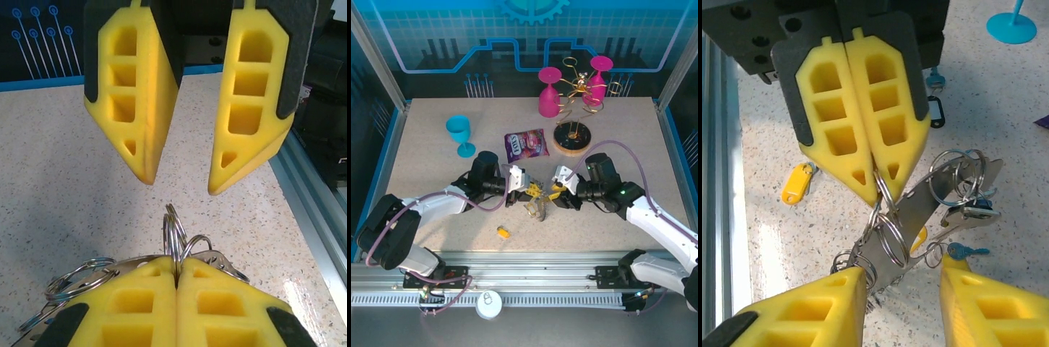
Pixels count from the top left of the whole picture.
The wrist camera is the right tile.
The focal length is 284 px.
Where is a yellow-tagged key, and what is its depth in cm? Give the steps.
Location: (797, 183)
Edge pixels: (787, 177), (809, 188)
Size in pixels = sqrt((809 - 787)**2 + (188 - 177)**2) = 25 px
Real size ~ 2.6 cm
Distance from the camera = focal length * real size / size in pixels = 284 * 2.6 / 25 = 29.5 cm
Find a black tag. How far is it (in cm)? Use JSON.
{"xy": [936, 112], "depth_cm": 34.7}
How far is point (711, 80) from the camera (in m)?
0.395
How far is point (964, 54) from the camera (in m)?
0.402
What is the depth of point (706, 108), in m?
0.364
